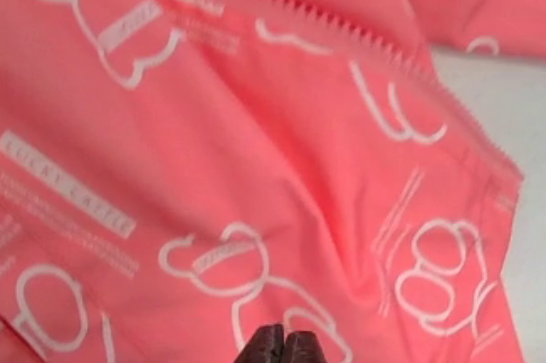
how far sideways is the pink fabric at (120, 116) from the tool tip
4.4 centimetres to the left.
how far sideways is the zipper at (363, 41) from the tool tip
2.0 centimetres to the right.
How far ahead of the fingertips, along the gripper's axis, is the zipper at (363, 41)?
8.8 centimetres.
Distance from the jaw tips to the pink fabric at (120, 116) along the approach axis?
5.5 centimetres.
